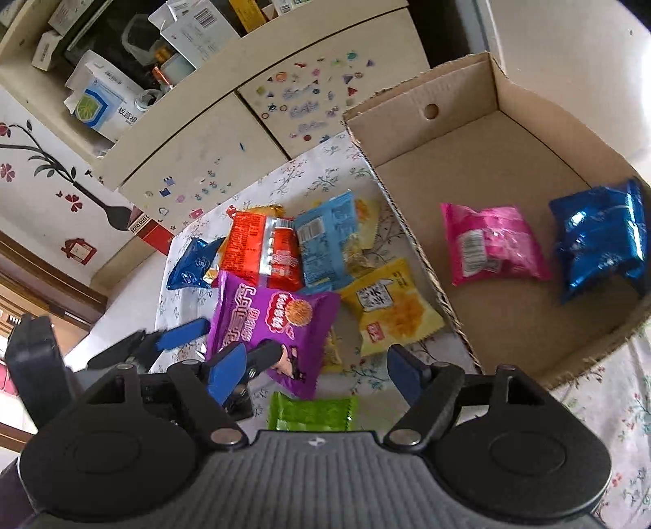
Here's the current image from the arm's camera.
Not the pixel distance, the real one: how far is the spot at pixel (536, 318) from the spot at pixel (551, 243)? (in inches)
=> Roughly 2.6in.
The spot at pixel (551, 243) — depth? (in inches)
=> The depth is 7.6in.
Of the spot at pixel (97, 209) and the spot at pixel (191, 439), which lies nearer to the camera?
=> The spot at pixel (191, 439) is the nearer one.
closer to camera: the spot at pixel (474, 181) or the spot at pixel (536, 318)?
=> The closer one is the spot at pixel (536, 318).
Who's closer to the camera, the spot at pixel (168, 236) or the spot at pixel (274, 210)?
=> The spot at pixel (274, 210) is closest.
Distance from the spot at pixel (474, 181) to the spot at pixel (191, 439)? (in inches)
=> approx 11.8in
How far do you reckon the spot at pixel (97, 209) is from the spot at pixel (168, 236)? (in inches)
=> About 20.5in.
